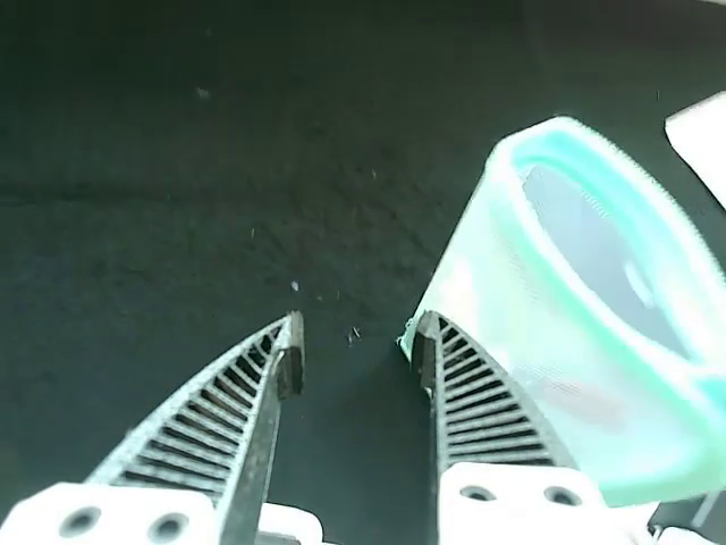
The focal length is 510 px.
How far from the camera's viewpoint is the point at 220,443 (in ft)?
0.301

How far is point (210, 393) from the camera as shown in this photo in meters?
0.103

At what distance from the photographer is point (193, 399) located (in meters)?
0.100

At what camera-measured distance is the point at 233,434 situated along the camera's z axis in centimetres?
9.4

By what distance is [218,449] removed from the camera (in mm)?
91

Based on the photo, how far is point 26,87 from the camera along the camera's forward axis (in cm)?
37.6
